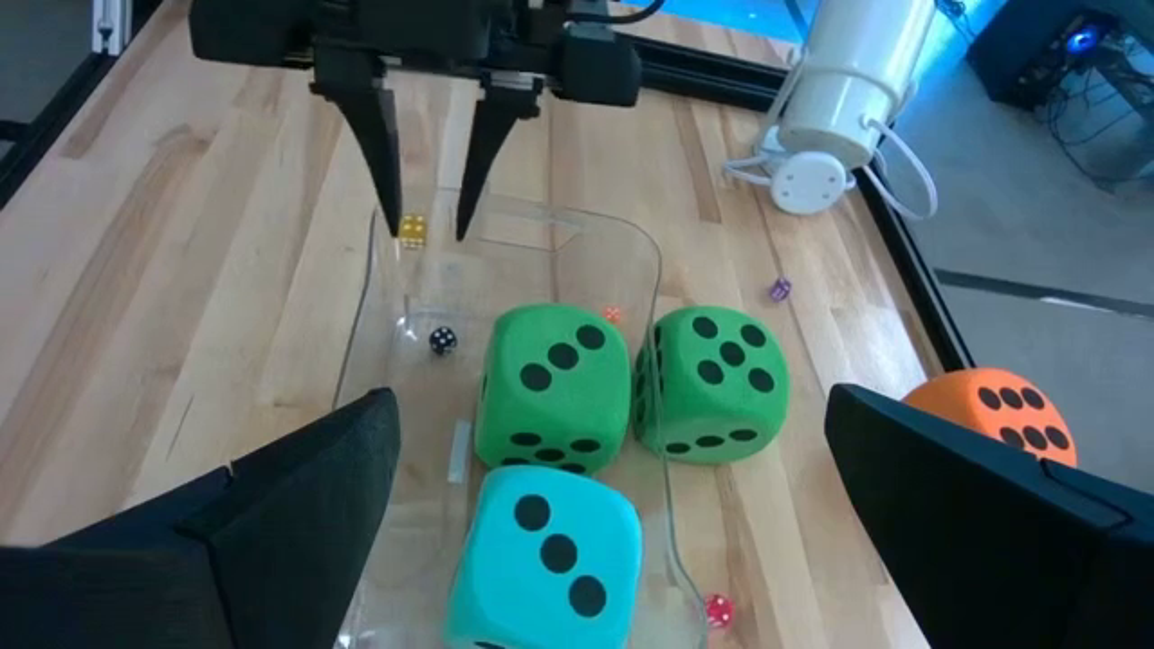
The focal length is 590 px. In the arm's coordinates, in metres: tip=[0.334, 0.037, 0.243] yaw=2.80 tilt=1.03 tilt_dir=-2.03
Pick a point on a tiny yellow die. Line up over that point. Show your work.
Tiny yellow die: pixel (410, 235)
Spot straight below the gripper: (522, 619)
Offset right in the image ≈ -0.070 m
Offset up in the image ≈ 0.160 m
Image right, in the arm's axes = (cos(yaw), sin(yaw)) = (cos(2.80), sin(2.80)) = (-0.942, 0.335)
Image up, in the arm's axes = (-sin(yaw), cos(yaw)) = (-0.335, -0.942)
Move = offset right × image right + offset up × image up = -0.070 × (-0.942, 0.335) + 0.160 × (-0.335, -0.942) = (0.012, -0.174) m
Goal = tip + move = (0.334, 0.037) + (0.012, -0.174) = (0.346, -0.137) m
Distance to move = √(0.012² + (-0.174)²) = 0.174 m
Already lined up (within 0.02 m)? 0.174 ≥ 0.02, so no
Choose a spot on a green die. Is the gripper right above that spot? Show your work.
Green die: pixel (723, 377)
Spot straight below the gripper: (522, 619)
Offset right in the image ≈ 0.113 m
Offset up in the image ≈ 0.136 m
Image right, in the arm's axes = (cos(yaw), sin(yaw)) = (cos(2.80), sin(2.80)) = (-0.942, 0.335)
Image up, in the arm's axes = (-sin(yaw), cos(yaw)) = (-0.335, -0.942)
Move = offset right × image right + offset up × image up = 0.113 × (-0.942, 0.335) + 0.136 × (-0.335, -0.942) = (-0.152, -0.090) m
Goal = tip + move = (0.334, 0.037) + (-0.152, -0.090) = (0.182, -0.053) m
Distance to move = √((-0.152)² + (-0.090)²) = 0.177 m
Lined up (within 0.02 m)? 0.177 ≥ 0.02, so no
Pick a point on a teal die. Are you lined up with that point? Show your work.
Teal die: pixel (543, 595)
Spot straight below the gripper: (522, 619)
Offset right in the image ≈ 0.009 m
Offset up in the image ≈ 0.010 m
Image right, in the arm's axes = (cos(yaw), sin(yaw)) = (cos(2.80), sin(2.80)) = (-0.942, 0.335)
Image up, in the arm's axes = (-sin(yaw), cos(yaw)) = (-0.335, -0.942)
Move = offset right × image right + offset up × image up = 0.009 × (-0.942, 0.335) + 0.010 × (-0.335, -0.942) = (-0.012, -0.006) m
Goal = tip + move = (0.334, 0.037) + (-0.012, -0.006) = (0.322, 0.031) m
Distance to move = √((-0.012)² + (-0.006)²) = 0.013 m
Lined up (within 0.02 m)? 0.013 < 0.02, so yes
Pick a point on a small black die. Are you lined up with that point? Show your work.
Small black die: pixel (442, 339)
Spot straight below the gripper: (522, 619)
Offset right in the image ≈ -0.055 m
Offset up in the image ≈ 0.179 m
Image right, in the arm's axes = (cos(yaw), sin(yaw)) = (cos(2.80), sin(2.80)) = (-0.942, 0.335)
Image up, in the arm's axes = (-sin(yaw), cos(yaw)) = (-0.335, -0.942)
Move = offset right × image right + offset up × image up = -0.055 × (-0.942, 0.335) + 0.179 × (-0.335, -0.942) = (-0.008, -0.187) m
Goal = tip + move = (0.334, 0.037) + (-0.008, -0.187) = (0.326, -0.150) m
Distance to move = √((-0.008)² + (-0.187)²) = 0.187 m
Lined up (within 0.02 m)? 0.187 ≥ 0.02, so no
